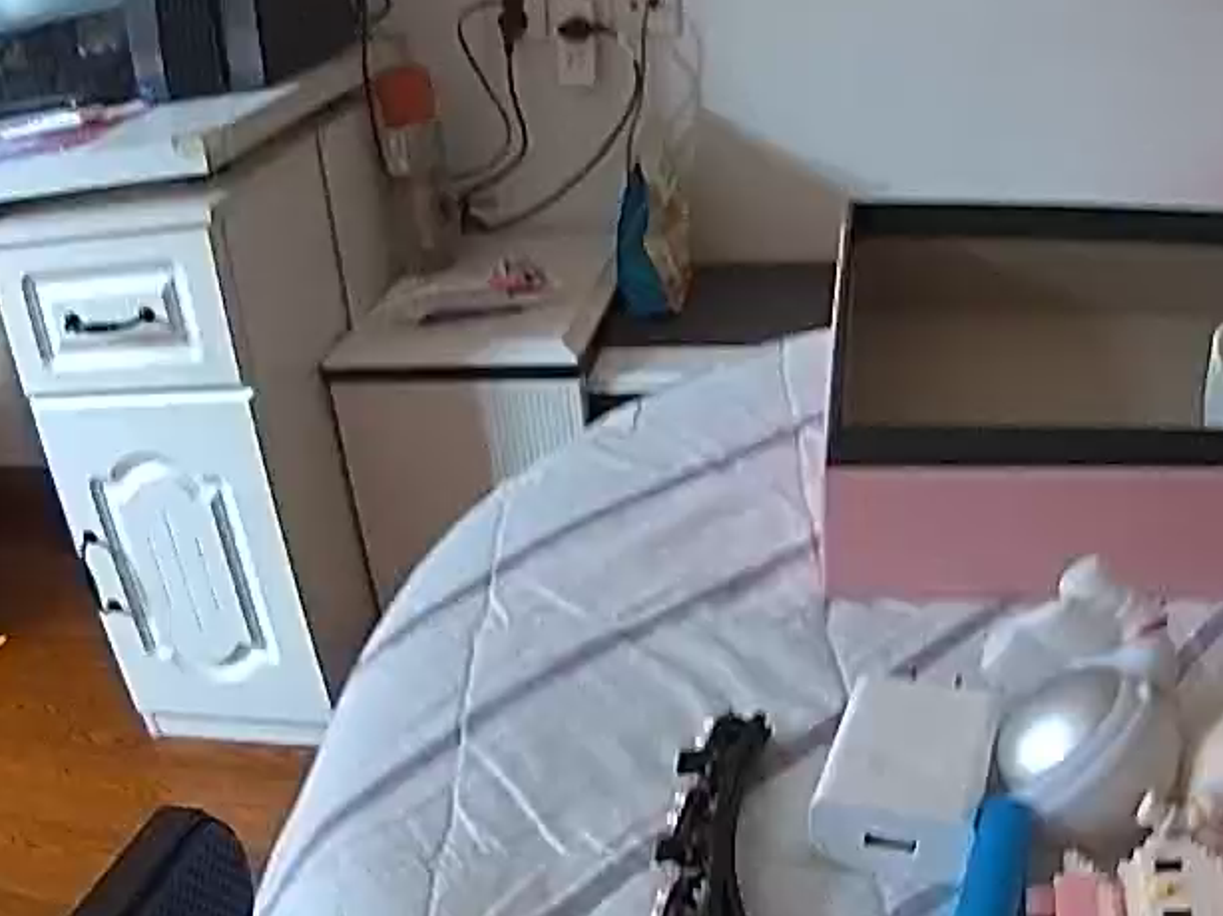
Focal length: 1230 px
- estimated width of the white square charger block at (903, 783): 1.5 inches
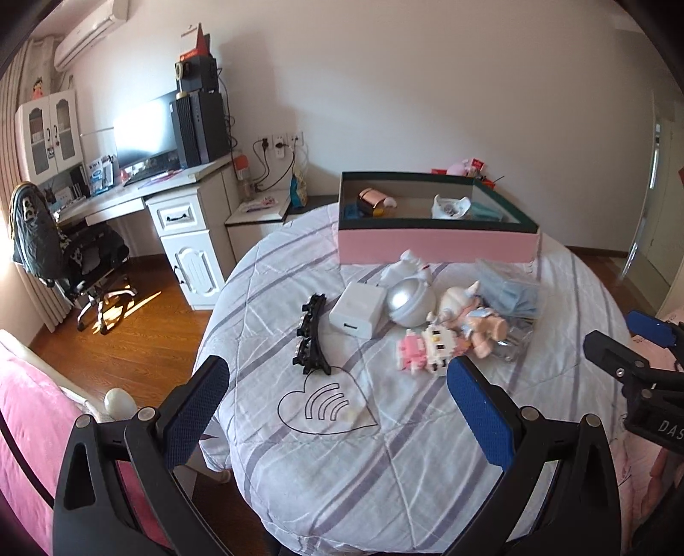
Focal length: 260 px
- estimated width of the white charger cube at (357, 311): 1.6 inches
